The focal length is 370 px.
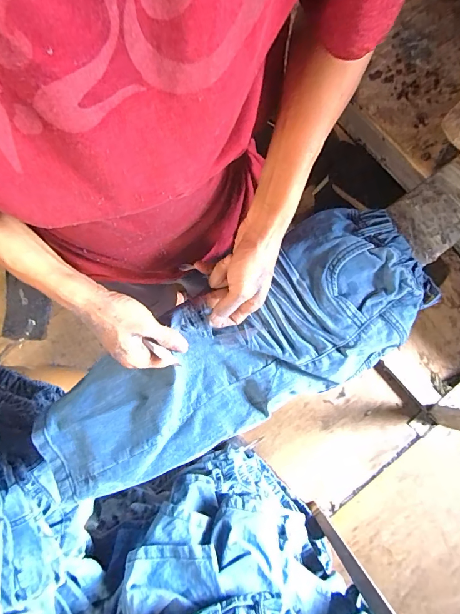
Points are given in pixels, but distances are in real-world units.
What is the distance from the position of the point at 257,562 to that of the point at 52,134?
79.6cm

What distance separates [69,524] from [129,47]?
0.66m

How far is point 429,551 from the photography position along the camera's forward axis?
4.181 feet

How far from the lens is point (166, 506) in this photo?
2.588ft

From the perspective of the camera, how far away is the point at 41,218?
0.32 metres

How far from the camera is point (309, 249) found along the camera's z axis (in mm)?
495

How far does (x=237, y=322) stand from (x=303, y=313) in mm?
85

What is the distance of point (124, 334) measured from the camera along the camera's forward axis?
1.309ft

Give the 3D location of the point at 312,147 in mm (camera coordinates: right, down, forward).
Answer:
(82, -158, 365)

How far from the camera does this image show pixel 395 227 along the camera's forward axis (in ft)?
1.67

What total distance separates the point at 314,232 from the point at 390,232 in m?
0.10

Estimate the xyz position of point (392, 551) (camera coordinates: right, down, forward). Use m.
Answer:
(0.564, 0.850, 1.278)

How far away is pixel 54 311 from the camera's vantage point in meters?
1.46

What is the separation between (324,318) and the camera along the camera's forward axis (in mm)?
466

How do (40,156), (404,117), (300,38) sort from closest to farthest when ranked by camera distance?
(40,156), (300,38), (404,117)

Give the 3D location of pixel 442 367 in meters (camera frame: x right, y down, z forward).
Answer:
(0.768, 0.218, 1.332)

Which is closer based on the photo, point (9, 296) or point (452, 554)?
point (452, 554)

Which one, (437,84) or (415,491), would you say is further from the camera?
(415,491)

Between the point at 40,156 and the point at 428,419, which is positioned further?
the point at 428,419

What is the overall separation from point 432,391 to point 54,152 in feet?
4.58

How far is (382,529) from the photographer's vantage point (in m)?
1.29

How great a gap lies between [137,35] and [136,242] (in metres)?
0.22

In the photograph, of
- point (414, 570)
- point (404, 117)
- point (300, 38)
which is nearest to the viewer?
point (300, 38)
